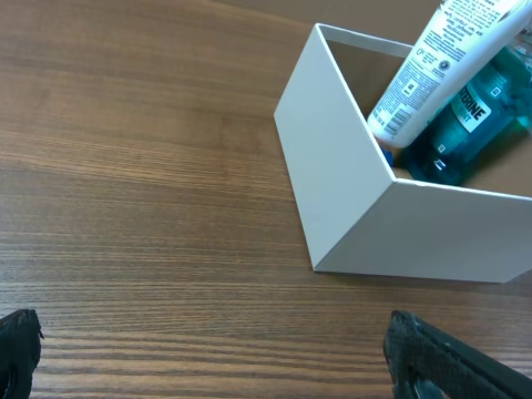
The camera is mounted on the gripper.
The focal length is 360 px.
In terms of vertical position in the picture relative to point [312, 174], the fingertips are further down.
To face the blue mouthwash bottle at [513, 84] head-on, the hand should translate 0.233 m to the right and 0.031 m up.
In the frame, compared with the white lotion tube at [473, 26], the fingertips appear lower.
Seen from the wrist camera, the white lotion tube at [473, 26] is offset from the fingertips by 0.197 m to the right.
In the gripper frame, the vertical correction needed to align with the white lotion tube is 0.072 m up.
